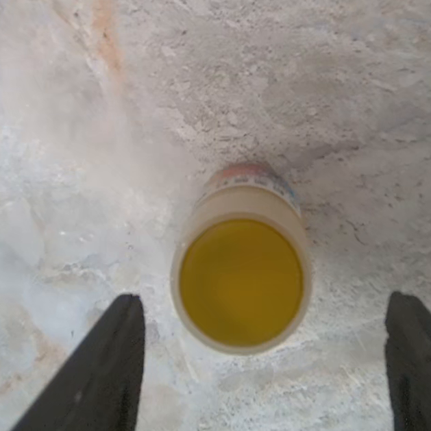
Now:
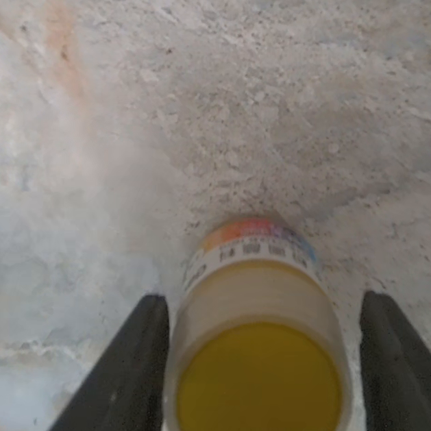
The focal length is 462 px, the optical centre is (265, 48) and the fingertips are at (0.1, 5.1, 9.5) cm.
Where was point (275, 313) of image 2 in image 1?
[255, 212]
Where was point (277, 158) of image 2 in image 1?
[267, 119]
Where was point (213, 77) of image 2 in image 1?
[217, 53]
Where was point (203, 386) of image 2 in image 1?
[199, 266]
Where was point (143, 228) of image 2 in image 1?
[161, 173]
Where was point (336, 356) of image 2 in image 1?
[300, 251]
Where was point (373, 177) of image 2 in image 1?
[344, 135]
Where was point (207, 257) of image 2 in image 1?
[207, 189]
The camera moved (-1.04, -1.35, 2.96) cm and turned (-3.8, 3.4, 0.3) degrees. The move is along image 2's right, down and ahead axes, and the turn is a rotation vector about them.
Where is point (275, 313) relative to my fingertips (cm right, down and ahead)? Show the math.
In image 1: (255, 212)
Lens distortion: small
Without the rotation = (255, 212) rotated by (3.8, -3.4, -0.3) degrees = (229, 179)
Shift in y = 179 - 313 = -134 px
Pixels from centre = 179 - 48 = 131 px
Depth = (focal length * move down - pixels from centre * move ahead) / shift = (462 * (-1.35) - 131 * 2.96) / (-134) = (-623.7 - 387.76) / (-134) = -1011.46 / (-134) = 7.5 cm
Right of the camera ~ 0.2 cm
Down from the camera ~ 4.0 cm
From the fingertips = (right, down, depth) - fingertips = (0.2, 4.0, 7.5) - (0.1, 5.1, 9.5) = (0.1, -1.1, -2.0) cm
Between the fingers? no
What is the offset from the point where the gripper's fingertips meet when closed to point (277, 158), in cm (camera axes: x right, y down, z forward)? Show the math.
In image 1: (267, 119)
Lens distortion: small
Without the rotation = (267, 119) rotated by (3.8, -3.4, -0.3) degrees = (240, 88)
Shift in y = 88 - 158 = -70 px
Pixels from centre = 88 - 48 = 40 px
Depth = (focal length * move down - pixels from centre * move ahead) / shift = (462 * (-1.35) - 40 * 2.96) / (-70) = (-623.7 - 118.4) / (-70) = -742.1 / (-70) = 10.6 cm
Right of the camera = (x - centre x) * depth / focal length = (277 - 265) * 10.6 / 462 = 0.3 cm
Down from the camera = (y - centre y) * depth / focal length = (158 - 48) * 10.6 / 462 = 2.5 cm
From the fingertips = (right, down, depth) - fingertips = (0.3, 2.5, 10.6) - (0.1, 5.1, 9.5) = (0.2, -2.6, 1.1) cm
Between the fingers? no
